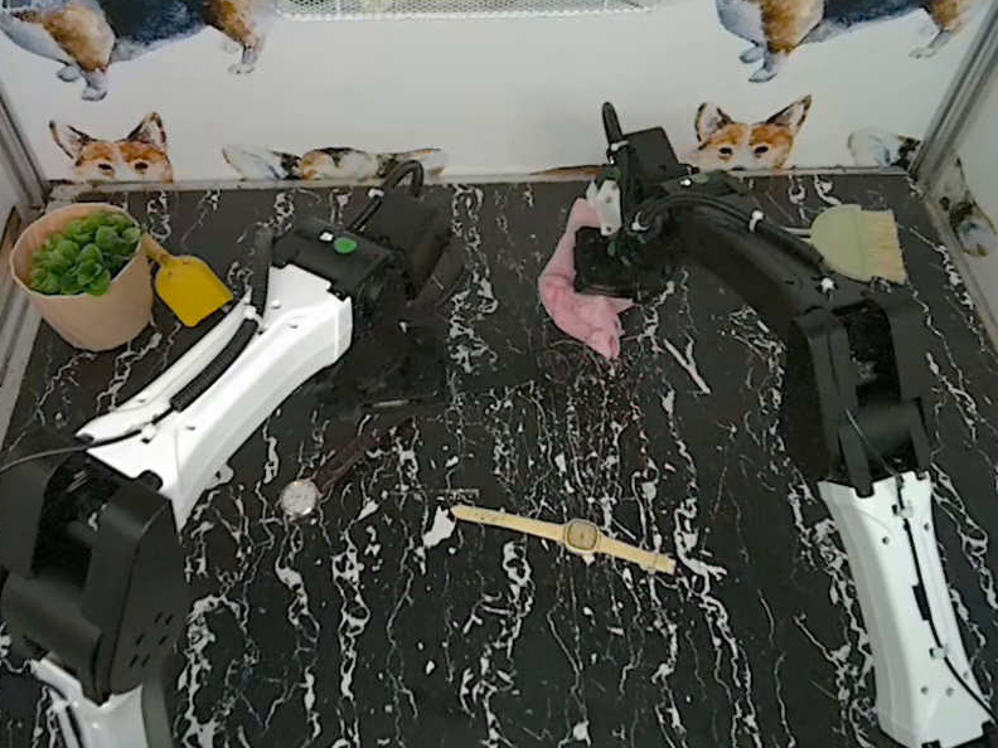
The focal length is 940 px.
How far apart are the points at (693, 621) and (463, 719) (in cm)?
23.2
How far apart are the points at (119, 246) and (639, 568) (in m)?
0.625
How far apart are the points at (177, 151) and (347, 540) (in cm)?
59.3
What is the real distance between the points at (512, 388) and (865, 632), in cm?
43.6
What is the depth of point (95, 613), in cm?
47.5
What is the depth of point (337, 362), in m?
0.617
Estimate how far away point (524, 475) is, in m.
0.968
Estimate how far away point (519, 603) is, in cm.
88.7
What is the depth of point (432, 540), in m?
0.927
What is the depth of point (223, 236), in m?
1.191
